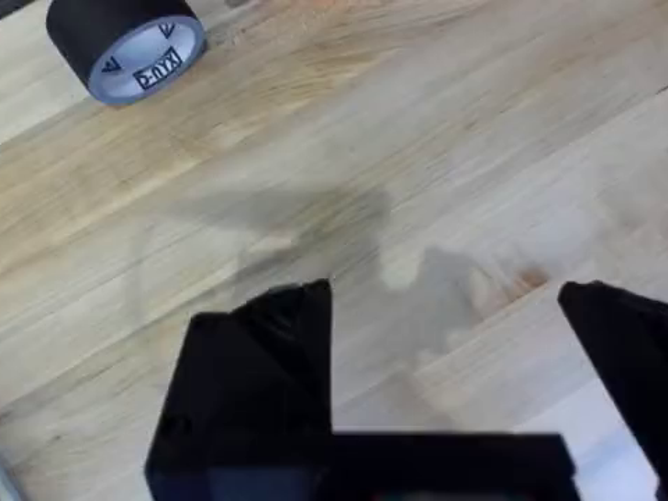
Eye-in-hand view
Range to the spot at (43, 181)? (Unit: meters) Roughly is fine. Roughly 0.40 meters from the viewpoint.
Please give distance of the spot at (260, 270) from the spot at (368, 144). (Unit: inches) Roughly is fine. 5 inches or so.
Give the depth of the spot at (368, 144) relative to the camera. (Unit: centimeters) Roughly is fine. Close to 42 centimeters.
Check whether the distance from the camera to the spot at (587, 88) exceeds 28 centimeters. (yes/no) yes
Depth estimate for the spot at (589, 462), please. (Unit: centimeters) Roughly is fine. Roughly 42 centimeters.
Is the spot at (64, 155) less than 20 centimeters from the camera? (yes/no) no
